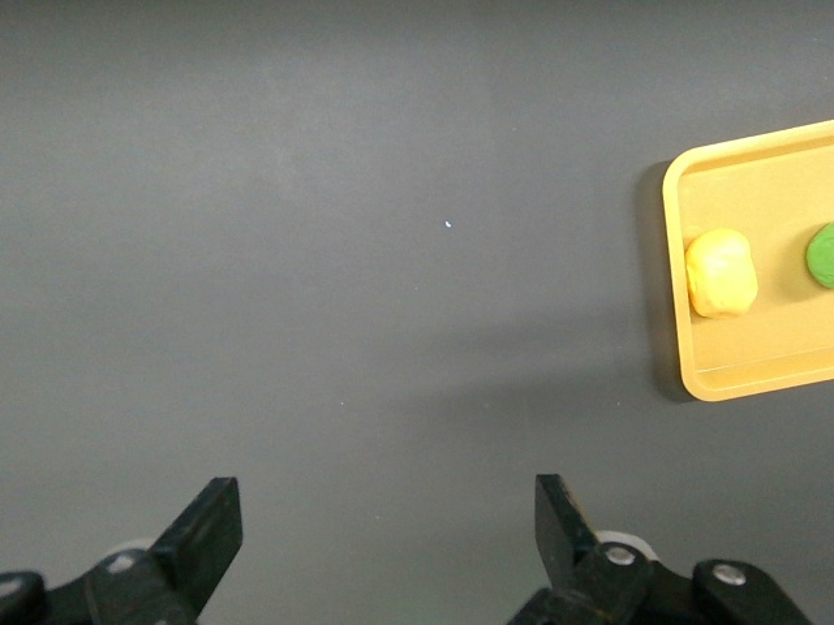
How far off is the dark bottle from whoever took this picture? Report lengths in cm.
Not visible.
Locate the tray and estimate the distance from the camera (cm).
(730, 383), 53.3 cm
